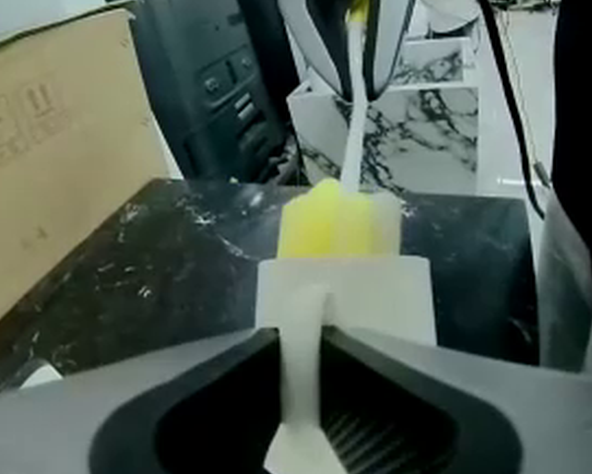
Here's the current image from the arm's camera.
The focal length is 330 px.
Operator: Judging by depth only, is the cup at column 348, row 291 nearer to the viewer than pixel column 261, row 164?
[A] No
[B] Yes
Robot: B
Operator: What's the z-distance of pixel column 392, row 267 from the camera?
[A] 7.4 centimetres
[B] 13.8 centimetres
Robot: B
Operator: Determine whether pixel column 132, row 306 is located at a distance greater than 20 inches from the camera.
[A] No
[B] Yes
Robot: A
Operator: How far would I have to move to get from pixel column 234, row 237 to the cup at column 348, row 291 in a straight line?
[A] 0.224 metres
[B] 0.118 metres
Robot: A
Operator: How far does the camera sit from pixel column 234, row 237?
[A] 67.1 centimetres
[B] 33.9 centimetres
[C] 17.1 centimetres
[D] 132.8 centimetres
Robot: B
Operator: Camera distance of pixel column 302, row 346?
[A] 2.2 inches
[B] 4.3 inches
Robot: B
